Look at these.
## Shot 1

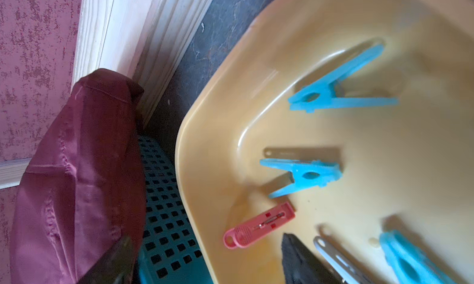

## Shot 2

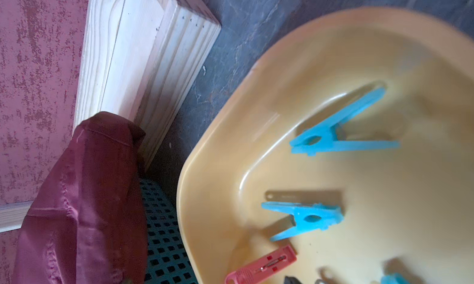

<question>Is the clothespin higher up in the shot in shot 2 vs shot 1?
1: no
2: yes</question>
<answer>1</answer>
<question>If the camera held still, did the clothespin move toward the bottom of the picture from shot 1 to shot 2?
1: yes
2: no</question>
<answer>1</answer>
